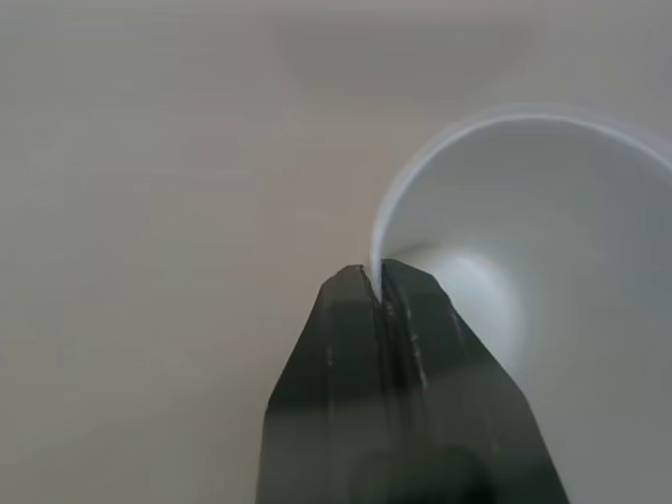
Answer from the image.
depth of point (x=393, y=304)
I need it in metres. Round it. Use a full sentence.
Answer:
In camera coordinates, point (x=393, y=304) has a depth of 0.08 metres.
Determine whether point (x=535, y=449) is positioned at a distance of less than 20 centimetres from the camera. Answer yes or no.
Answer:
Yes
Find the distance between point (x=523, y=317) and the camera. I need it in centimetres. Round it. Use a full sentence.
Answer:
Point (x=523, y=317) has a depth from the camera of 14 centimetres.
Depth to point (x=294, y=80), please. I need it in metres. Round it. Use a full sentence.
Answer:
The distance from the camera to point (x=294, y=80) is 0.18 metres.
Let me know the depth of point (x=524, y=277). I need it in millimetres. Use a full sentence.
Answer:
In this image, the depth of point (x=524, y=277) is roughly 140 millimetres.
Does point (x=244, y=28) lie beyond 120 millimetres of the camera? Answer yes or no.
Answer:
Yes
